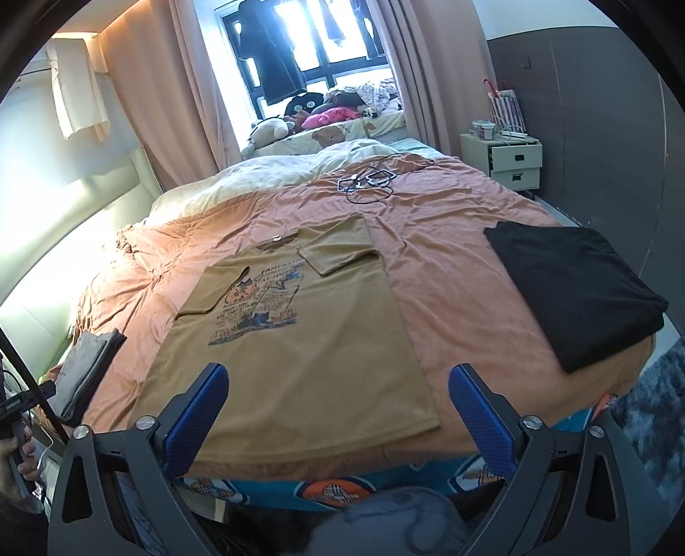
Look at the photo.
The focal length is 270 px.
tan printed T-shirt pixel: (298, 352)
